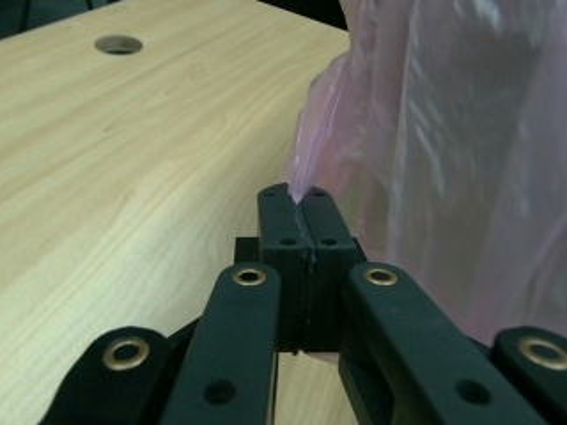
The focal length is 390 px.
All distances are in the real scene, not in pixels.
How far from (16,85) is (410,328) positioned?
38.5 centimetres

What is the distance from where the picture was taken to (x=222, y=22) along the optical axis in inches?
19.29

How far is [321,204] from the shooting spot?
114 mm

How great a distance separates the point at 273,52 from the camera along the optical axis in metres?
0.45

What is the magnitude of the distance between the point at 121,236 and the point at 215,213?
0.205ft

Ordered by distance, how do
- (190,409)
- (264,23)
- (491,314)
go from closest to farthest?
(190,409)
(491,314)
(264,23)

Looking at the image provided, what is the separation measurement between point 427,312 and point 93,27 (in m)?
0.48

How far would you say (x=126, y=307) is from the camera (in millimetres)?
202

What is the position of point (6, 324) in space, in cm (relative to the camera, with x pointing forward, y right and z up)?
(18.3, -13.9, -5.7)

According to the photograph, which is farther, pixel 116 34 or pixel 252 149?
pixel 116 34

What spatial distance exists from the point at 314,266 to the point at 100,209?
0.668ft

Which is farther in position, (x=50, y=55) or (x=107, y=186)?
(x=50, y=55)

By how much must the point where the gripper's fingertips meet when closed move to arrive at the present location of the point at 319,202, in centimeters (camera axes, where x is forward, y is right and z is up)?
(0.2, 0.8, 1.0)

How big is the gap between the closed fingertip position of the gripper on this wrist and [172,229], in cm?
15.0

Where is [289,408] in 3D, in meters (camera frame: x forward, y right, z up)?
(0.186, 0.003, -0.095)

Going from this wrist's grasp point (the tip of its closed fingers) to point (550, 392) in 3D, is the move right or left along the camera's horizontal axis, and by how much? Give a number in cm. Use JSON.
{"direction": "right", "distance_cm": 3.3}

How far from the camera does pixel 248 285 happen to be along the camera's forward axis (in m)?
0.07

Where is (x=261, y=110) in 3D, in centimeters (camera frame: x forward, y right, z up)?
(35.9, -2.1, 9.5)

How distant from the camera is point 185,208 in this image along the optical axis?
25.9cm

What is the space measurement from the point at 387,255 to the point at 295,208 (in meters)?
0.07

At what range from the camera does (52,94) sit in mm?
321

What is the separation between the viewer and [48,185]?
251 millimetres

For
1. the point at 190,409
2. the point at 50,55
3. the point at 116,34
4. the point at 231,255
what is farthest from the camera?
the point at 116,34

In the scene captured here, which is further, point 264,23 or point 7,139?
point 264,23

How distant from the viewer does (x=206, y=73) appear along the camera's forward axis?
39.1 centimetres

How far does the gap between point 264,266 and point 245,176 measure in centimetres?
21.9

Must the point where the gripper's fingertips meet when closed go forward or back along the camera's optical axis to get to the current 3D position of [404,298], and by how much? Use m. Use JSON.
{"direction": "back", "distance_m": 0.043}
